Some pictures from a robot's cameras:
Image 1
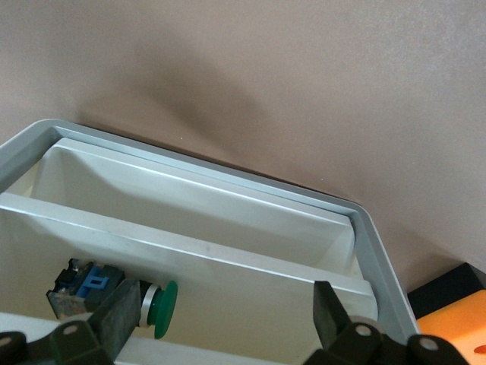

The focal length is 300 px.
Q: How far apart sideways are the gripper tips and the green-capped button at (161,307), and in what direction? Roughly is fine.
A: Left: 46 millimetres.
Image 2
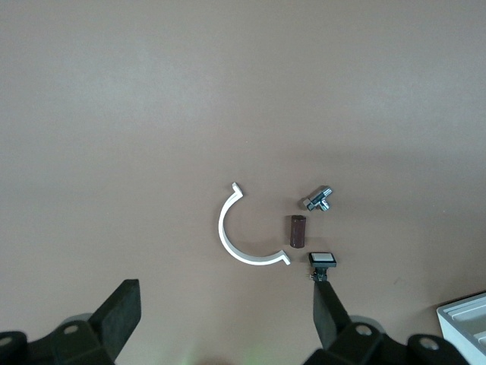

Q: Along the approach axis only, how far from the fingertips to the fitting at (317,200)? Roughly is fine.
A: 413 millimetres.
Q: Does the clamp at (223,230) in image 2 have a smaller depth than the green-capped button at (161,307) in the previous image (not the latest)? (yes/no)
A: No.
